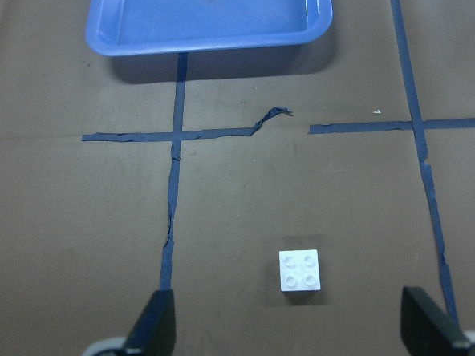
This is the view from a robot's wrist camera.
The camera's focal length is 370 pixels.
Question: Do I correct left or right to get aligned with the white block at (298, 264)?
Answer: Right.

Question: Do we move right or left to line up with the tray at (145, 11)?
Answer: Left.

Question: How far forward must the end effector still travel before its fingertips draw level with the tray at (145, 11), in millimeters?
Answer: 304 millimeters.

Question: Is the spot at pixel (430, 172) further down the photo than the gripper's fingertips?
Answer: No.

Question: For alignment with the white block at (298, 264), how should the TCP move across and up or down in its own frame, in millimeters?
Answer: Right by 21 millimeters / down by 41 millimeters.

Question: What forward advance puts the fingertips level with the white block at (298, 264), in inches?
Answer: 5.6 inches.

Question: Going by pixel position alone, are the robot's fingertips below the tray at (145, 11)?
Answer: Yes.

